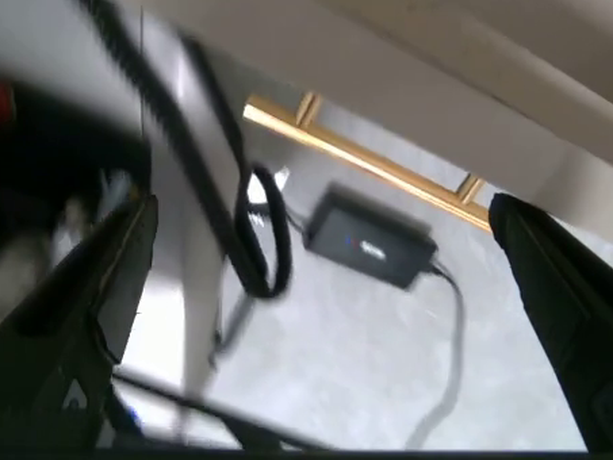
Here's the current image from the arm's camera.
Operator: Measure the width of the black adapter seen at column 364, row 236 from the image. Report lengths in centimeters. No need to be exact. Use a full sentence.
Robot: The black adapter seen at column 364, row 236 is roughly 13cm across.
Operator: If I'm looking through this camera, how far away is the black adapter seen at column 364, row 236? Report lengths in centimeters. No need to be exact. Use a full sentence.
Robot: Relative to the camera, the black adapter seen at column 364, row 236 sits at a depth of 77cm.
